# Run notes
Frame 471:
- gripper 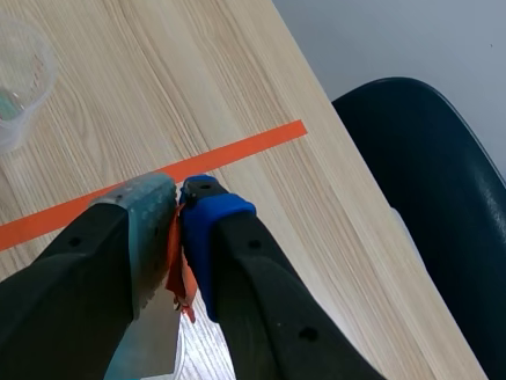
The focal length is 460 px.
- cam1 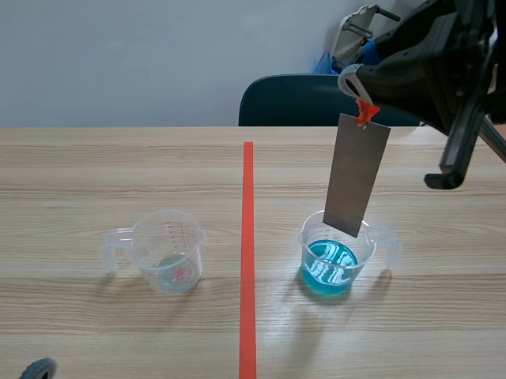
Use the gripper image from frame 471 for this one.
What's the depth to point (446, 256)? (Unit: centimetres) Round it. 59 cm
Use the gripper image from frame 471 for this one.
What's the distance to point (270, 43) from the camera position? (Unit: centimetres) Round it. 57 cm
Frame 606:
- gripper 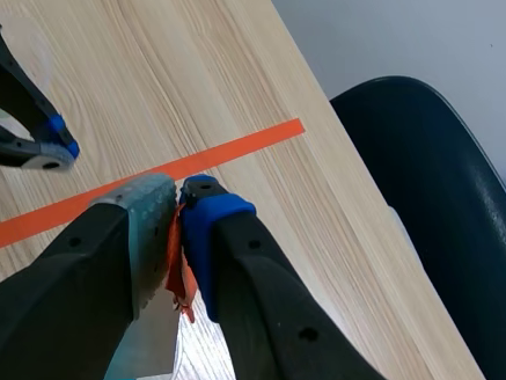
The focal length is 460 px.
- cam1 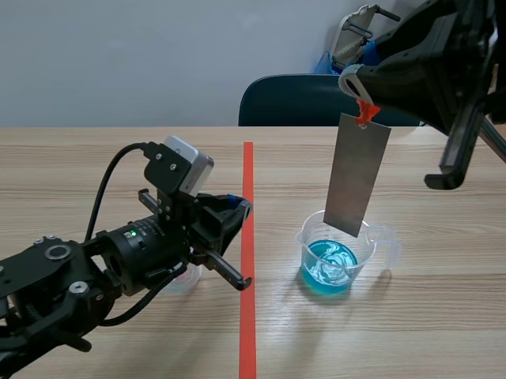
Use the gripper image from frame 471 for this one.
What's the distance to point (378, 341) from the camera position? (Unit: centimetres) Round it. 50 cm
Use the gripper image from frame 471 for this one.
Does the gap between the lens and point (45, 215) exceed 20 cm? yes
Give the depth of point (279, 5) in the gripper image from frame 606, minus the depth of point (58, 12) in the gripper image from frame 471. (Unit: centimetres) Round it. 63 cm
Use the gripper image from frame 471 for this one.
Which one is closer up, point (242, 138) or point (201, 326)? point (201, 326)
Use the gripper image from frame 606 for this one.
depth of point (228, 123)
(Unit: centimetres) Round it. 50 cm
